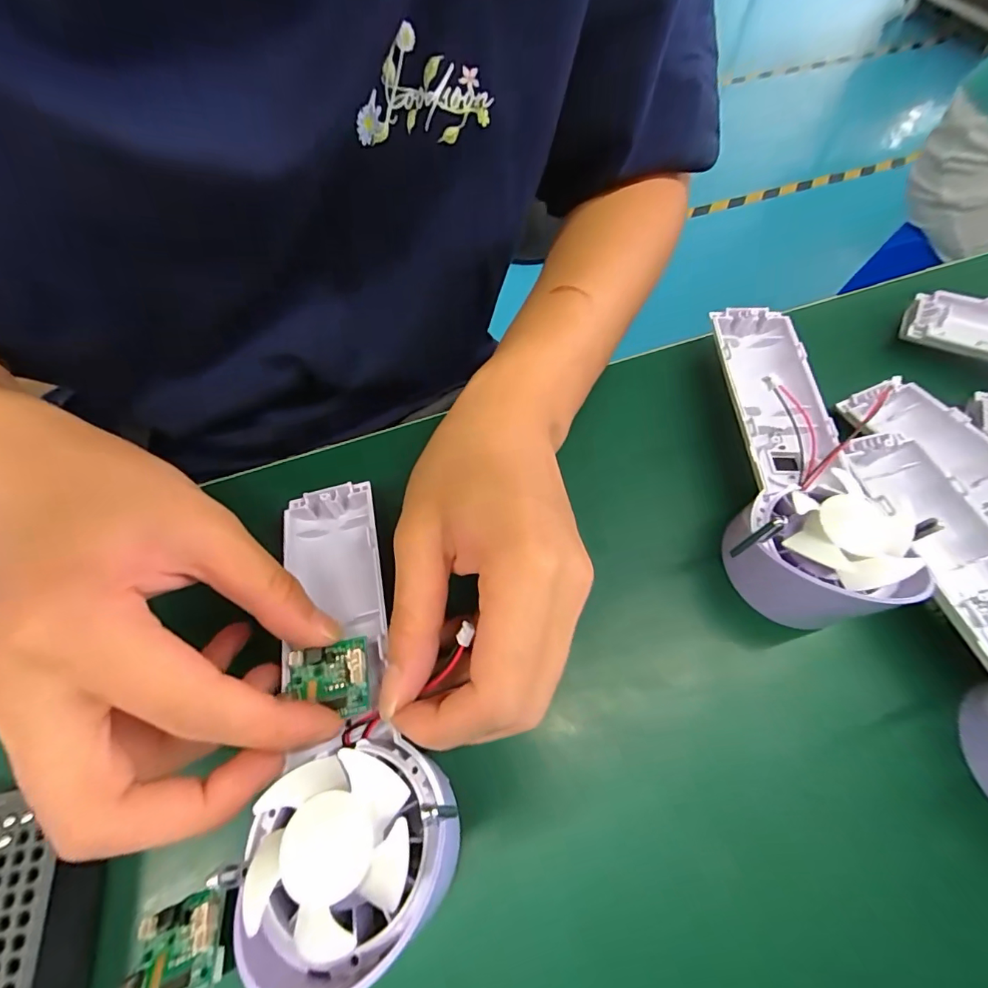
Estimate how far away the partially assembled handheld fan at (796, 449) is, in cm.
22.6
